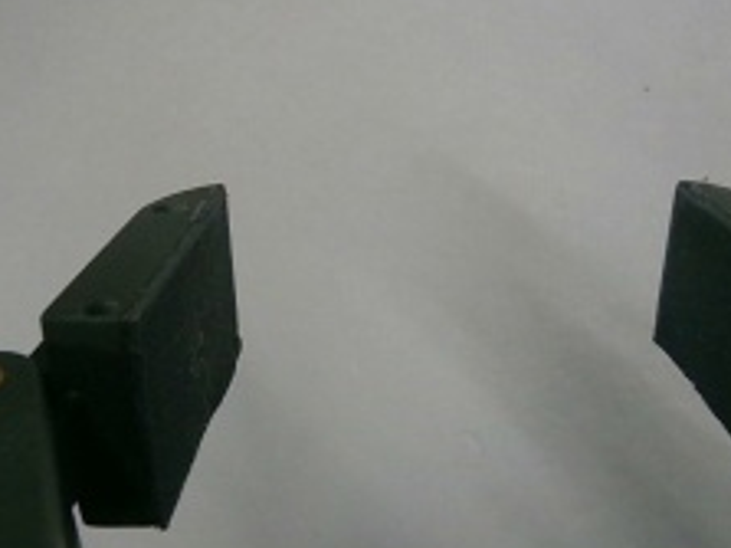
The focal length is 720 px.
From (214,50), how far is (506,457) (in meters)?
0.148

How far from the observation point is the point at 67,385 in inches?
2.89

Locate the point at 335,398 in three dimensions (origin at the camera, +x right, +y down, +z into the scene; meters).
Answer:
(-0.006, 0.027, 0.159)

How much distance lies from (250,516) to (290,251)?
0.062 meters

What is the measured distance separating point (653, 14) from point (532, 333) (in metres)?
0.087

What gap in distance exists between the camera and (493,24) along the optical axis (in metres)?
0.185

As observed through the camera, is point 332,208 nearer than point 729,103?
No

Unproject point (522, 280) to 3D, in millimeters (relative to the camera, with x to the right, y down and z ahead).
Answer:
(35, 1, 155)

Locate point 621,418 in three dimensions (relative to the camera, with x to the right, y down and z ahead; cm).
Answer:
(5.0, 2.8, 13.7)

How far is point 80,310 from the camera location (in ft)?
0.239

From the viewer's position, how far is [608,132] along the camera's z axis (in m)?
0.162

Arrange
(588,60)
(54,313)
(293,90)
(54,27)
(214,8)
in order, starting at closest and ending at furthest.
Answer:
1. (54,313)
2. (588,60)
3. (293,90)
4. (214,8)
5. (54,27)

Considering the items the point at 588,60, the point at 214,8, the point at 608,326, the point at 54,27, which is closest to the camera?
the point at 608,326

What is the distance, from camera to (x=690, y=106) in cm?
15.8

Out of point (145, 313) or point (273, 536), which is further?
point (273, 536)

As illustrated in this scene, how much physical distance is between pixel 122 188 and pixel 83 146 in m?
0.025

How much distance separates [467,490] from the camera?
0.464 feet

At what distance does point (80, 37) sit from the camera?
24.0 cm

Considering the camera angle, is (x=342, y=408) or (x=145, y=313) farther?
(x=342, y=408)

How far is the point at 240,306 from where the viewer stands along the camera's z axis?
17.7cm

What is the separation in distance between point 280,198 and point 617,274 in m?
0.086

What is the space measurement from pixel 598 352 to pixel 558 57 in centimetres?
7.7

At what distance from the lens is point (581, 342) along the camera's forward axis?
145mm
